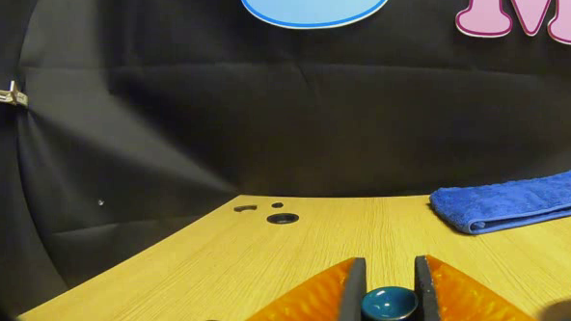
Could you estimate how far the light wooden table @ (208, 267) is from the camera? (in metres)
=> 0.349 metres
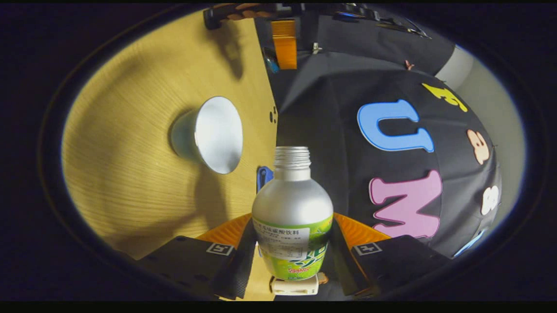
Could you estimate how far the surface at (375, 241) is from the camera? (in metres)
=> 0.073 metres
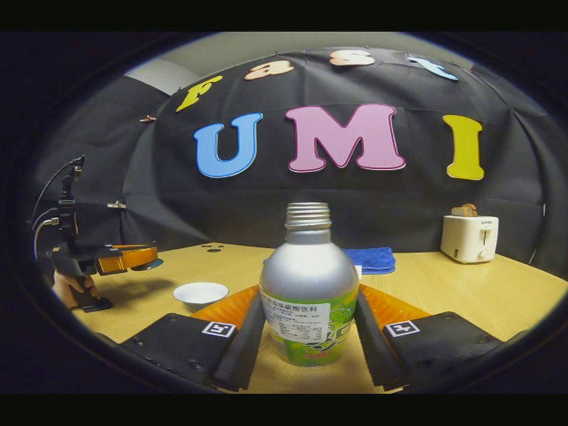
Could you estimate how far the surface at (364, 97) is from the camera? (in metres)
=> 0.477 metres
